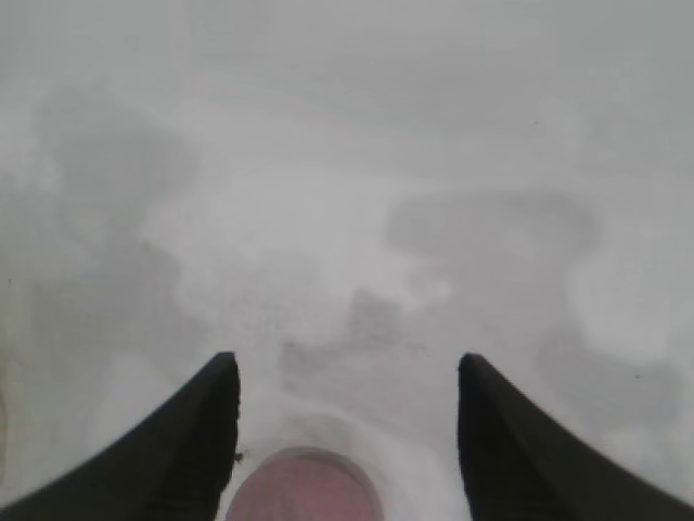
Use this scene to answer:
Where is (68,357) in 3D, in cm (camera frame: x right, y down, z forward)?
(-13.8, 5.3, 27.5)

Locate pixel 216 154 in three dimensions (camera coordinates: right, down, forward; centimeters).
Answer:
(-6.4, -4.5, 26.5)

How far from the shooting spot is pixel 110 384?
0.877 feet

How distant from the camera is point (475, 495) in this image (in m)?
0.108

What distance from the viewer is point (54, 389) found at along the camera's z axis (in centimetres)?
27.5

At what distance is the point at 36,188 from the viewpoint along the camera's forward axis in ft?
0.947

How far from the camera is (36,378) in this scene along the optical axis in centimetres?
27.8

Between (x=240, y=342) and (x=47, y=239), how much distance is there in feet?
0.386

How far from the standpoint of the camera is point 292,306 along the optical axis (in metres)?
0.248

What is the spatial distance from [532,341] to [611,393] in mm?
33

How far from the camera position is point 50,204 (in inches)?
11.24

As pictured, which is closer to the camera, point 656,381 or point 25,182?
point 656,381

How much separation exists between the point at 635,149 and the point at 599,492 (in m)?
0.181

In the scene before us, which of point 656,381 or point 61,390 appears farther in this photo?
point 61,390

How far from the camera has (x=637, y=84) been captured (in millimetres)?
222

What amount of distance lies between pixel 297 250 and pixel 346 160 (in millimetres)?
46

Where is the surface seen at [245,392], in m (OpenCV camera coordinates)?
(-0.047, 0.065, 0.250)

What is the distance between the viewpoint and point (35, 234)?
286 mm

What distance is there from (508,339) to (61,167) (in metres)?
0.233

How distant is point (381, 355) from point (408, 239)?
5.1 centimetres
